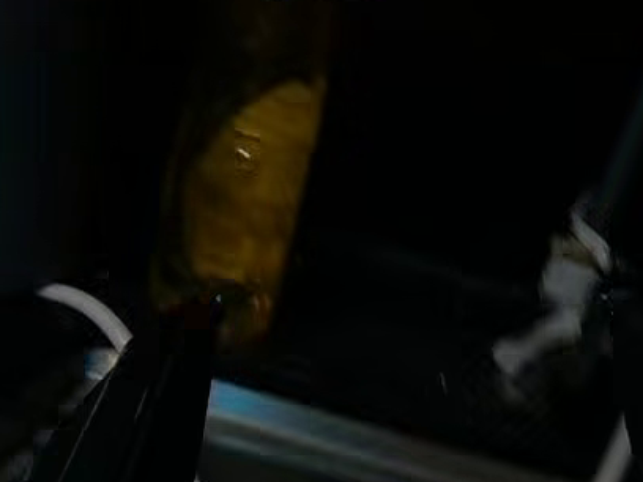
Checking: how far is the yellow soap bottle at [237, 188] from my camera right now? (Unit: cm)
36.4 centimeters
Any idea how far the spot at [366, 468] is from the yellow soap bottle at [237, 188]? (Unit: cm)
16.9 centimeters
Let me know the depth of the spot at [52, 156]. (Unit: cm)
33.4 centimeters
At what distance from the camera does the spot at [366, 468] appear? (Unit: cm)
34.2 centimeters
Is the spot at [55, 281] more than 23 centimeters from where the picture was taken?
Yes
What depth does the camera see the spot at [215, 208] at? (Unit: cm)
37.1 centimeters
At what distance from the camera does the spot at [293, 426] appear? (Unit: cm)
34.5 centimeters
